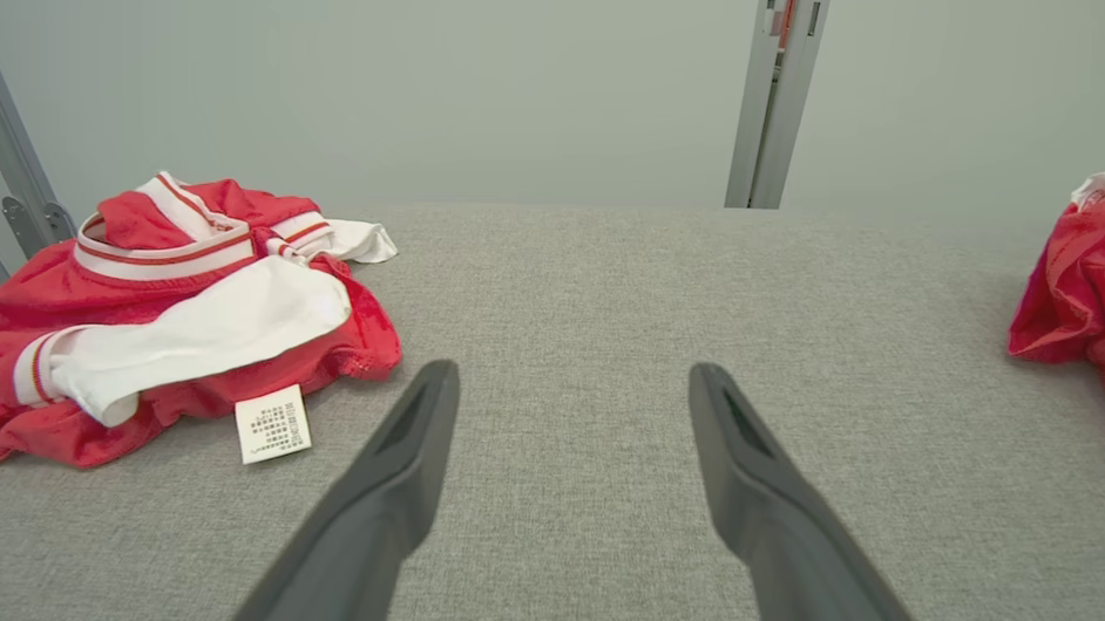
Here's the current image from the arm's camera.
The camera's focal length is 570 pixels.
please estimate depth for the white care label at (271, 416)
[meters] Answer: 0.241
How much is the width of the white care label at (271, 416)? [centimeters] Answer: 2.7
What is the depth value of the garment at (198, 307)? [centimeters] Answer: 25.8
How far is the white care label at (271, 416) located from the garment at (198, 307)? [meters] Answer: 0.066
